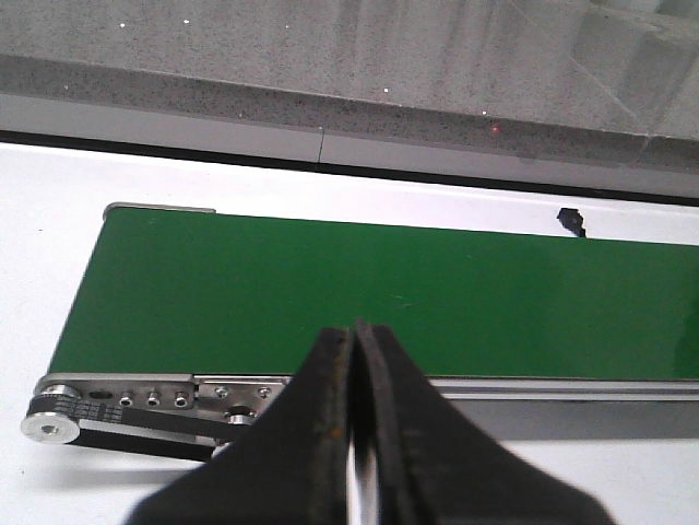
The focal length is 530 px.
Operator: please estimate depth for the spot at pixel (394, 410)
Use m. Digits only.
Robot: 0.081
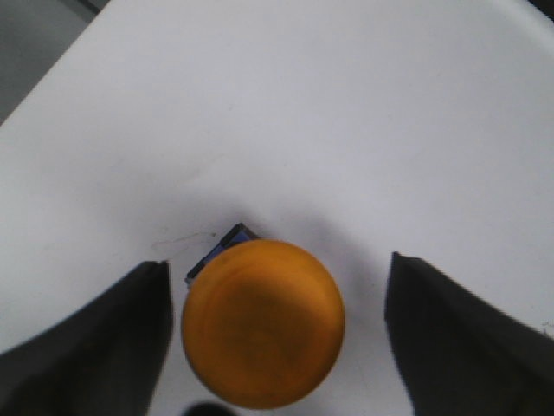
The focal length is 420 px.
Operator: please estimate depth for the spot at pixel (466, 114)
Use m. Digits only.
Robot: 0.193
